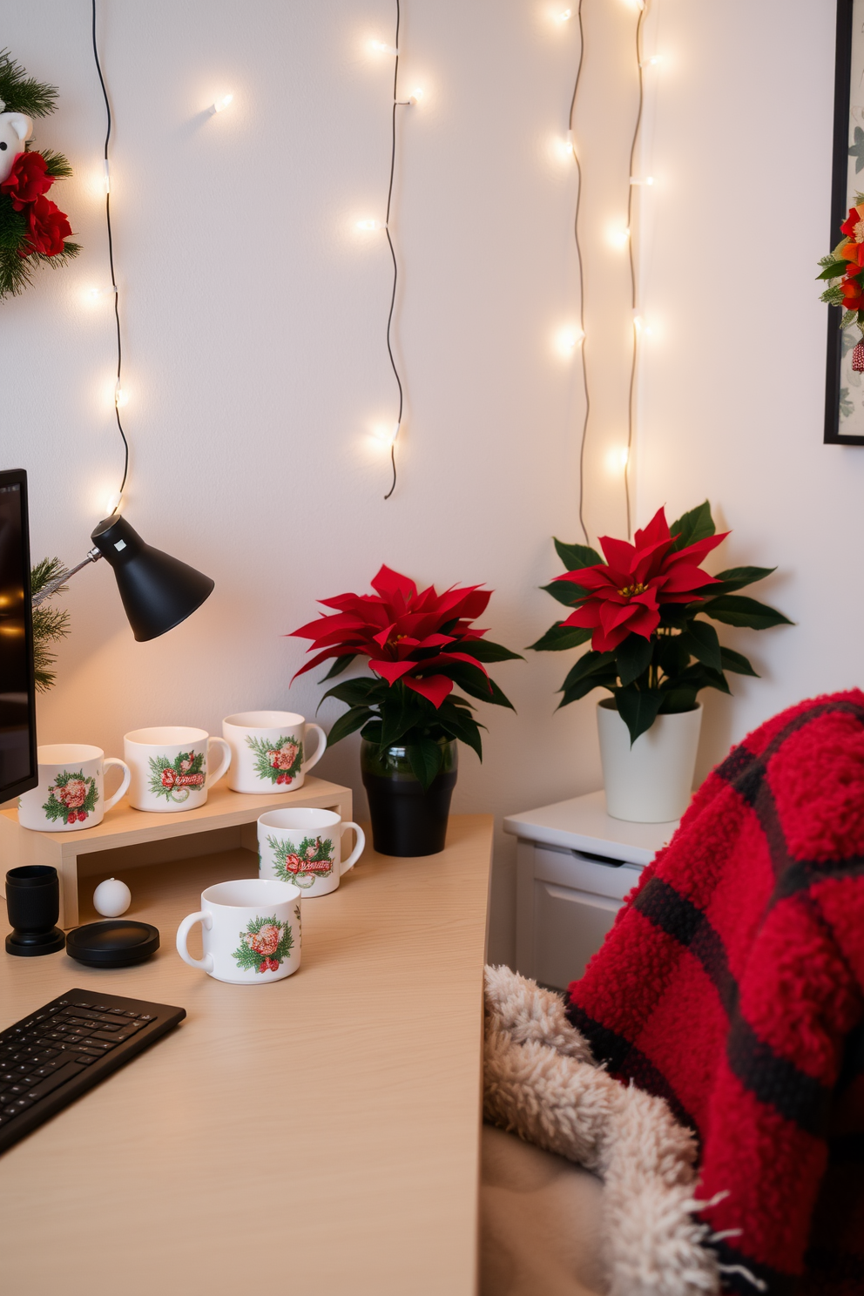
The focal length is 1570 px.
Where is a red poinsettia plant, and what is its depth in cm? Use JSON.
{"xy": [653, 617], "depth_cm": 195.2}
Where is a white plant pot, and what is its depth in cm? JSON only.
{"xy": [648, 765], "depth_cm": 206.6}
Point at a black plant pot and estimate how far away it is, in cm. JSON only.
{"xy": [407, 799], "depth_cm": 181.9}
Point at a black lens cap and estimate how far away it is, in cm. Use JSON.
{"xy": [113, 942], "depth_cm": 149.2}
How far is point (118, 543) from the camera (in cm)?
162.7
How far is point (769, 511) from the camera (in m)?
2.17
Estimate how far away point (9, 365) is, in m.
1.69
